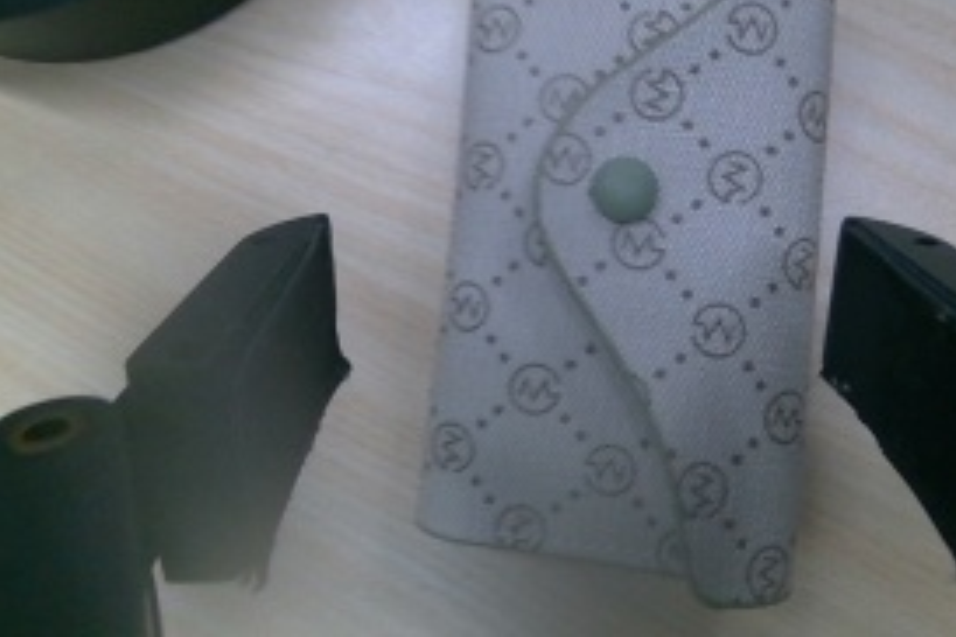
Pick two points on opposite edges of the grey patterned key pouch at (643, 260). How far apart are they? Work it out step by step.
Real span: about 6.0 cm
Endpoints: (450, 241), (813, 277)
Span in the image = sqrt((813 - 450)^2 + (277 - 241)^2) = 365 px
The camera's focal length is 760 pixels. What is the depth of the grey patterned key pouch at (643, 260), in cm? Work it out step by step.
Depth = focal length * real span / span in the image = 760 * 6.0 / 365 = 12.5 cm
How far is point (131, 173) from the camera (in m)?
0.163
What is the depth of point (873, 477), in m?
0.138
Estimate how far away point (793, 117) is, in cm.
12.1
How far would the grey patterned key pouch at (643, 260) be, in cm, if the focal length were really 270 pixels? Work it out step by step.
Depth = focal length * real span / span in the image = 270 * 6.0 / 365 = 4.4 cm
